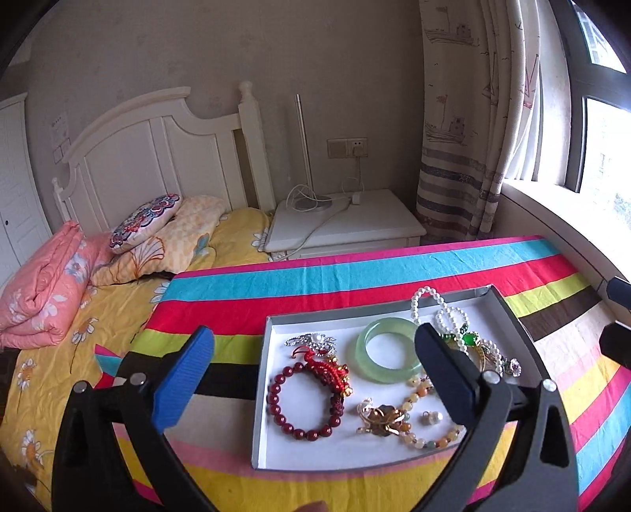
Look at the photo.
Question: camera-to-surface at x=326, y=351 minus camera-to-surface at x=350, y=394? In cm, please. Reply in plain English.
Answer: 4.4 cm.

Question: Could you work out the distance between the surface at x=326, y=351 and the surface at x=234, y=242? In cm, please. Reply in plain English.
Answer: Roughly 66.4 cm in a straight line.

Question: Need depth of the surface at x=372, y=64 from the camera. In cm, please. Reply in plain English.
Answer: Somewhere near 74.3 cm.

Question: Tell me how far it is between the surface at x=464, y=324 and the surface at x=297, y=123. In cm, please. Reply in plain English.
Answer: That's roughly 94.6 cm.

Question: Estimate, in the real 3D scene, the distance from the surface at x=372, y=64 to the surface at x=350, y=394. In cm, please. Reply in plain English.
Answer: Best guess: 109.7 cm.

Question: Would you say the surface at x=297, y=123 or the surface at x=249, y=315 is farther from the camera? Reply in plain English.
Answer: That would be the surface at x=297, y=123.

